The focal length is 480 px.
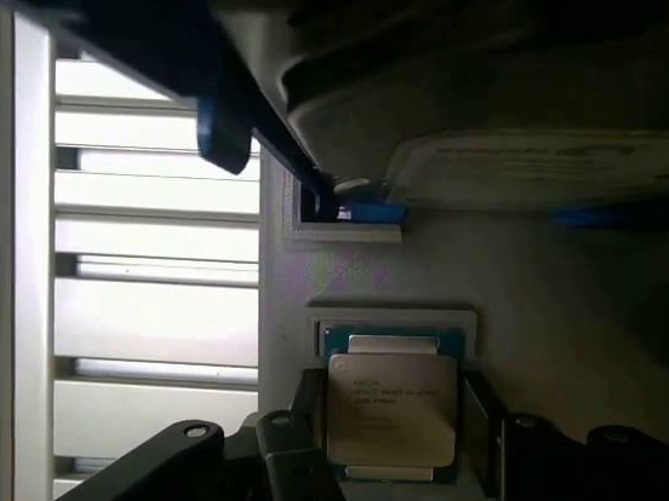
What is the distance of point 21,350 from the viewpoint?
7.30 inches

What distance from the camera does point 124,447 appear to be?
185 millimetres

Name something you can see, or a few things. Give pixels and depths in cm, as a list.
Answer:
- cpu (393, 409): 14.6 cm

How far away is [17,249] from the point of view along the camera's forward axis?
0.602 ft

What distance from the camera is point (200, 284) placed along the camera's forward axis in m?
0.179

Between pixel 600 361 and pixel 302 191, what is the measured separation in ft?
0.399

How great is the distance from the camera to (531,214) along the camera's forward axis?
0.535 ft

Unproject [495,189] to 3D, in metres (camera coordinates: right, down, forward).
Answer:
(0.034, -0.013, 0.099)

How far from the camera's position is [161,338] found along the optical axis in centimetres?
18.1

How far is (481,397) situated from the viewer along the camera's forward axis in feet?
0.422

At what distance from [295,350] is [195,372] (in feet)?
0.136

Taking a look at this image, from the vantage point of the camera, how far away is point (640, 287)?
0.162m

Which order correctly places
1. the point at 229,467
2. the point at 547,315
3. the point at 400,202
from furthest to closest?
1. the point at 547,315
2. the point at 400,202
3. the point at 229,467

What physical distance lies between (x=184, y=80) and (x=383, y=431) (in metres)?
0.132

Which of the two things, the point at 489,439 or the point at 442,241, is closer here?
the point at 489,439

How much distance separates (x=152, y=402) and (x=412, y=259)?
4.43 inches

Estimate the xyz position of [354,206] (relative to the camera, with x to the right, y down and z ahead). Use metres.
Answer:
(0.007, -0.014, 0.156)

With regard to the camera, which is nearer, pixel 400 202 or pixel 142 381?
pixel 400 202
